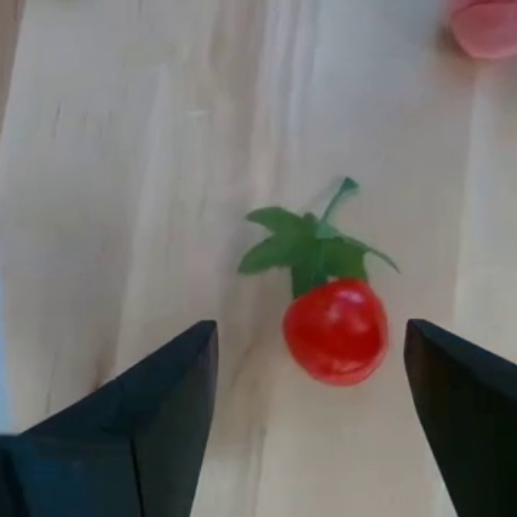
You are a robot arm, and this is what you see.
Would you mind estimating how wide the small red tomato is?
Answer:
0.024 meters
